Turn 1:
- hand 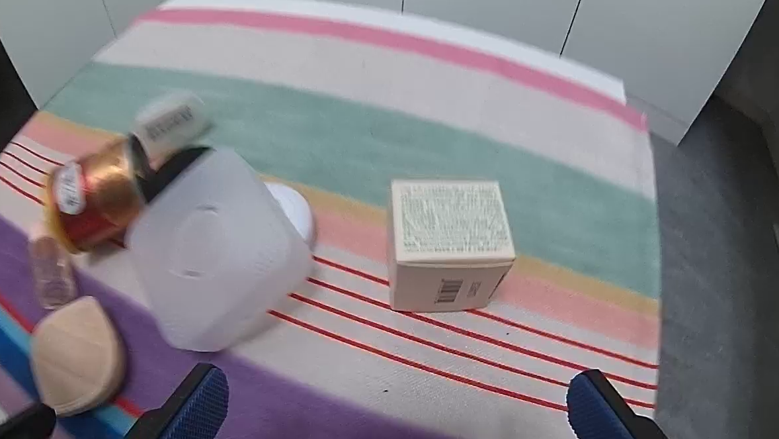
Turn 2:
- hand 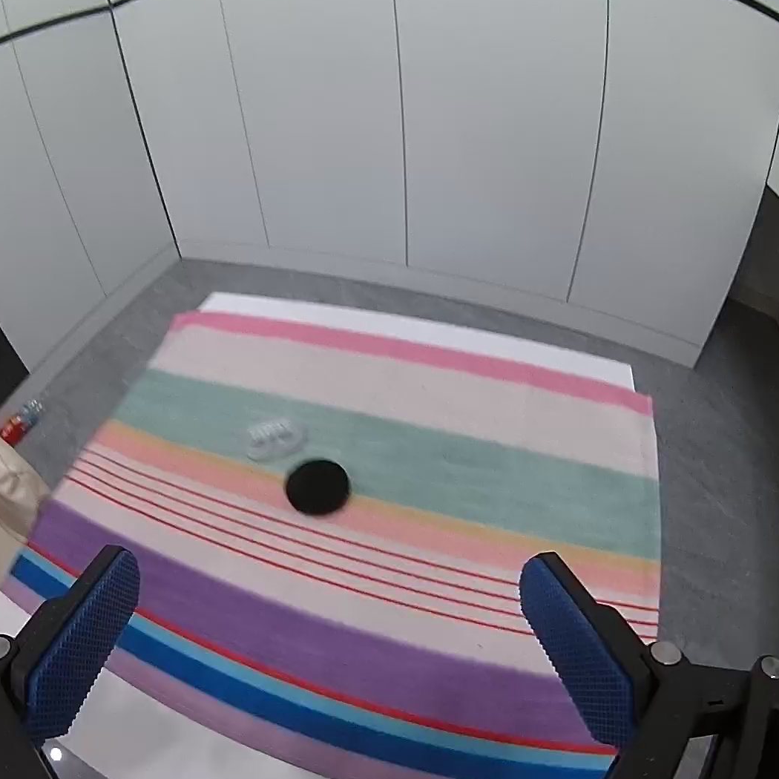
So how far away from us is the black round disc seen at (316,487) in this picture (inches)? approx. 15.0 in
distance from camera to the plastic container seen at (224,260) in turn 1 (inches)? approx. 6.7 in
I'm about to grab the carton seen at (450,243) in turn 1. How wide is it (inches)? approx. 2.1 in
